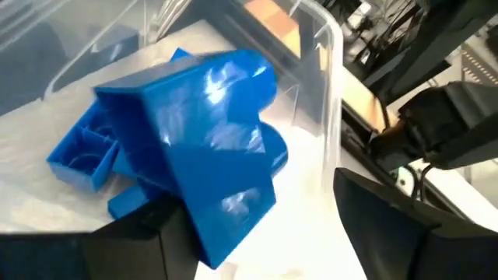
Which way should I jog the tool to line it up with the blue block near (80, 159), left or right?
Pretty sure it's left.
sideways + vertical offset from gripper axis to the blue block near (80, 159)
Move the gripper 13.9cm to the left and 2.6cm down.
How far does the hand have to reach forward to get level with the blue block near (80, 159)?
Roughly 7.7cm ahead of the tips.
